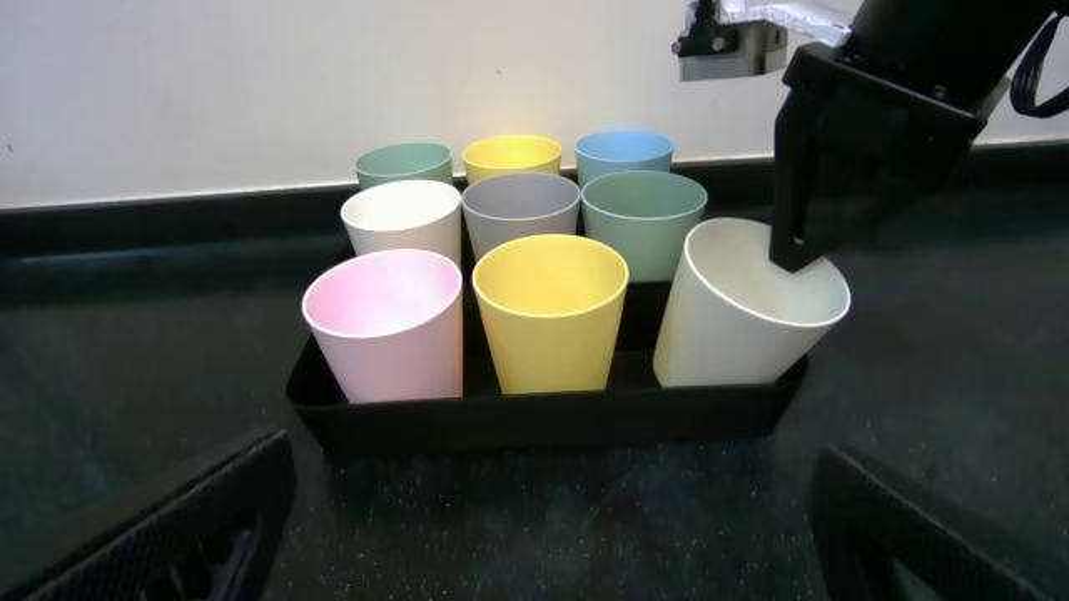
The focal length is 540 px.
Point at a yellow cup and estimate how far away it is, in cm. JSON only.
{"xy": [548, 318], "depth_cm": 25.0}
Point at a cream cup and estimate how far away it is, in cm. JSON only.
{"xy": [735, 326], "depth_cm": 24.5}
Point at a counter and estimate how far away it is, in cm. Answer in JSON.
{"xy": [134, 368], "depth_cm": 37.7}
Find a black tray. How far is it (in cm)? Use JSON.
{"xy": [552, 418], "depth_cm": 28.5}
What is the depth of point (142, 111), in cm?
49.7
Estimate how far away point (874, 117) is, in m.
0.198
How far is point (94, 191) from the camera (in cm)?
53.5
